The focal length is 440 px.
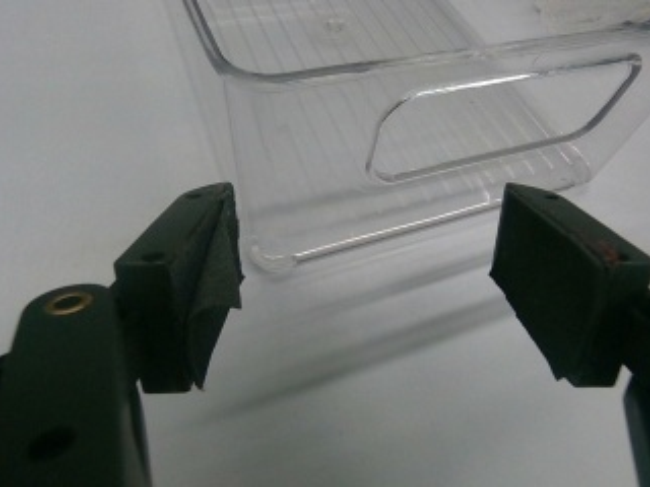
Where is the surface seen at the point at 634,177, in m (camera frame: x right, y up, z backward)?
(0.143, 0.031, -0.195)

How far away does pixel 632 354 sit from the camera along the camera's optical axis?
2.92 inches

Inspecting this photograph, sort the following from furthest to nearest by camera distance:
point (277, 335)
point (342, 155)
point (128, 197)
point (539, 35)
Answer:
1. point (539, 35)
2. point (128, 197)
3. point (277, 335)
4. point (342, 155)

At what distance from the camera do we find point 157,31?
0.718 ft

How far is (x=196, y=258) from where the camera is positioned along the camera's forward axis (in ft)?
0.272

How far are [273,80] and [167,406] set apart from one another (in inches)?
3.81

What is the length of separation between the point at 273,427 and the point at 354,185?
0.242ft

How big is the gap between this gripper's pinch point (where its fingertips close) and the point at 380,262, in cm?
5.4

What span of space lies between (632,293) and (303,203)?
0.271 feet

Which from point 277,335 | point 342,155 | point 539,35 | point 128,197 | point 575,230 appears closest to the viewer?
point 575,230

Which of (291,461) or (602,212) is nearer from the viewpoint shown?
(291,461)

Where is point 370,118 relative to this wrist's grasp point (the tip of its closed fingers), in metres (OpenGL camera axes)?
(0.001, 0.025, 0.003)

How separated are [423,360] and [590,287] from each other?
7.4 cm

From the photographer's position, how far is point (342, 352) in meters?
0.141

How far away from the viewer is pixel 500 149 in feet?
0.610

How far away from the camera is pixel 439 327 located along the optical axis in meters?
0.148

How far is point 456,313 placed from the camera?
15.2 centimetres

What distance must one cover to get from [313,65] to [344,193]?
109mm

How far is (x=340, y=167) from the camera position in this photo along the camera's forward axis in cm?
11.8

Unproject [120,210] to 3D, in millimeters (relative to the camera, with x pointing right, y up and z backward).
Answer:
(-74, 12, -163)

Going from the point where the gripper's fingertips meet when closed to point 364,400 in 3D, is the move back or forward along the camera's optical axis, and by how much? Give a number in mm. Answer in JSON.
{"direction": "forward", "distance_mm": 26}

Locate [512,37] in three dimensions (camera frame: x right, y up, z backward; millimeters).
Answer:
(107, 117, -244)

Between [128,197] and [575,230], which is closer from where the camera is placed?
[575,230]

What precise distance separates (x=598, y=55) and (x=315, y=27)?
15.3cm

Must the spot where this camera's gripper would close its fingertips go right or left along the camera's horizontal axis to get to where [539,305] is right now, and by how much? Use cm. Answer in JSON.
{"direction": "right", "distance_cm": 3.5}

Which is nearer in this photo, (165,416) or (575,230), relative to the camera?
(575,230)

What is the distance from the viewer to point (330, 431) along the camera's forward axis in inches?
5.05
